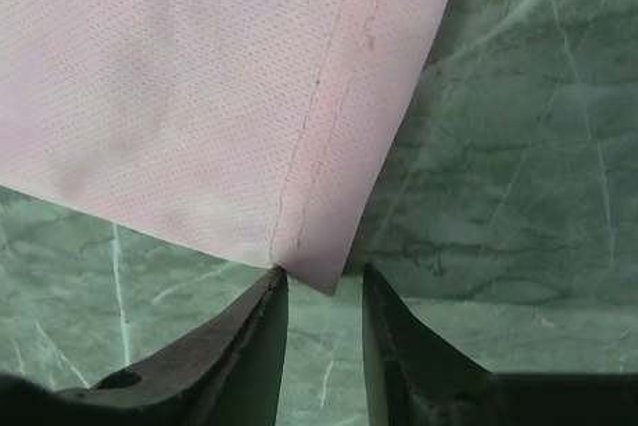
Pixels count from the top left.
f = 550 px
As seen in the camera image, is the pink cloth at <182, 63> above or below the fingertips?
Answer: above
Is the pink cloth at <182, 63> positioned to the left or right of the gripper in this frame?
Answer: left
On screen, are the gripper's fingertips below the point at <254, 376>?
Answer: no
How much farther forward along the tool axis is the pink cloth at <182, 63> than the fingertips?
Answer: roughly 2.1 centimetres
